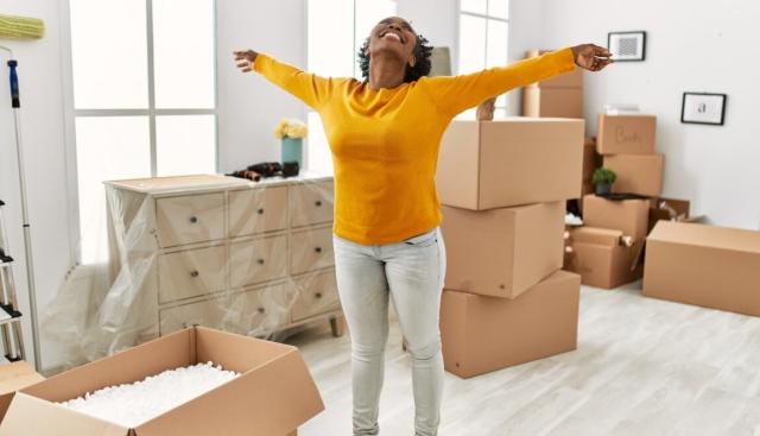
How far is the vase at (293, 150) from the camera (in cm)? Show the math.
Opposite edges: (301, 138), (301, 167)
Real size ≈ 13.5 cm
Apparent size = 167 − 138 = 29 px
Focal length ≈ 720 px
Depth = focal length × real size / apparent size = 720 × 13.5 / 29 = 335.2 cm
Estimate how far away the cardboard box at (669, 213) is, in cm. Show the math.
Opposite edges: (649, 213), (690, 213)
Real size ≈ 27.1 cm
Apparent size = 690 − 649 = 41 px
Depth = focal length × real size / apparent size = 720 × 27.1 / 41 = 475.9 cm
